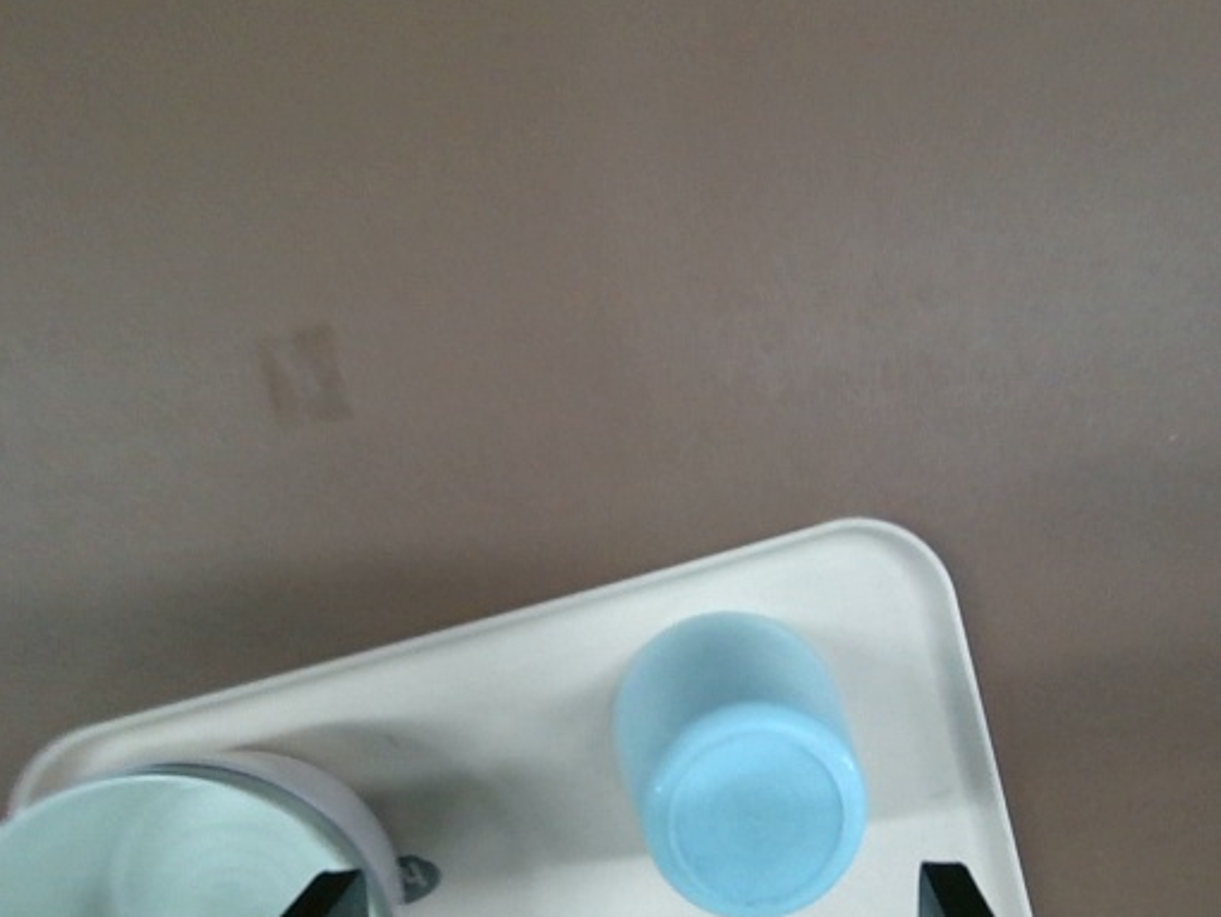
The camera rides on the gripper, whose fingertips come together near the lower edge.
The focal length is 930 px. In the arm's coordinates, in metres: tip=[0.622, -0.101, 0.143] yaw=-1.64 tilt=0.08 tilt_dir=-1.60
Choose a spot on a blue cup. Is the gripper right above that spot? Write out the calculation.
Blue cup: pixel (743, 784)
Going straight down, the gripper lands at: (644, 740)
Gap right in the picture ≈ 0.025 m
Gap up in the picture ≈ -0.007 m
Picture right, in the arm's axes = (cos(yaw), sin(yaw)) = (cos(-1.64), sin(-1.64)) = (-0.069, -0.998)
Picture up, in the arm's axes = (-sin(yaw), cos(yaw)) = (0.998, -0.069)
Move = gap right × picture right + gap up × picture up = 0.025 × (-0.069, -0.998) + (-0.007) × (0.998, -0.069) = (-0.009, -0.024) m
Target = tip + move = (0.622, -0.101) + (-0.009, -0.024) = (0.613, -0.125) m
Length of the move = √((-0.009)² + (-0.024)²) = 0.026 m
Lined up (within 0.02 m)? 0.026 ≥ 0.02, so no
